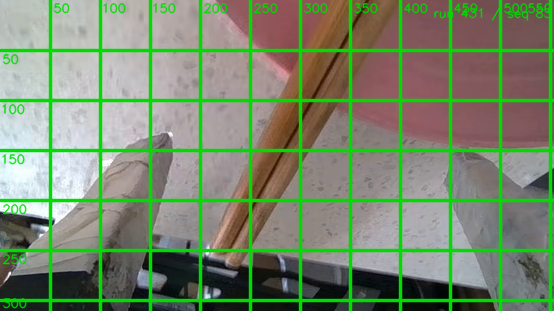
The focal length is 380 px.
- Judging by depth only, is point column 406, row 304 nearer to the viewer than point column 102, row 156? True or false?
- False.
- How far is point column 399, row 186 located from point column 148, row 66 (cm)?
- 12.7 cm.
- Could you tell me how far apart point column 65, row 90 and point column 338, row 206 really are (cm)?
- 13.5 cm.
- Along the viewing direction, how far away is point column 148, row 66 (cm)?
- 13.3 cm.
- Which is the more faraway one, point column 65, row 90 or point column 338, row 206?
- Point column 338, row 206.
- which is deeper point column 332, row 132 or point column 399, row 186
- Point column 399, row 186.
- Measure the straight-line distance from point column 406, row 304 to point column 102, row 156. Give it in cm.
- 41.8 cm.
